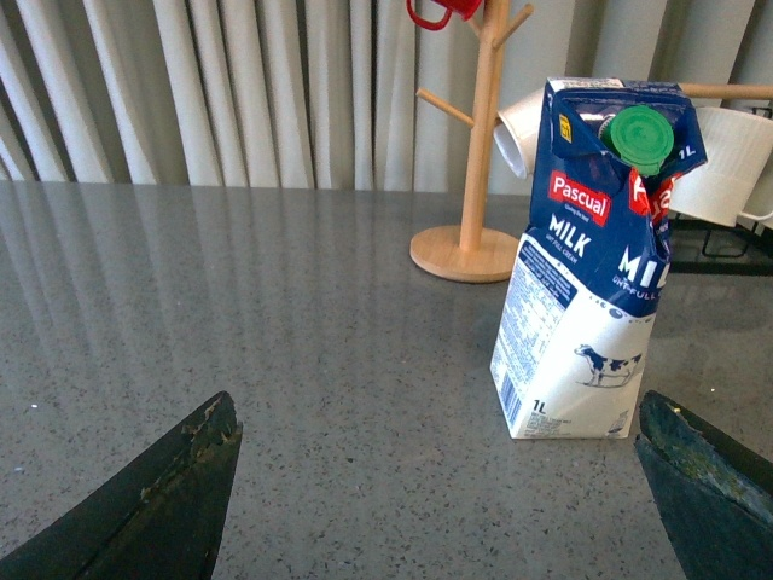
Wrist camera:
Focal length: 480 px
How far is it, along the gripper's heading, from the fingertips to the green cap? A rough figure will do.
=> 15 centimetres
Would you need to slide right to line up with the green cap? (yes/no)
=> yes
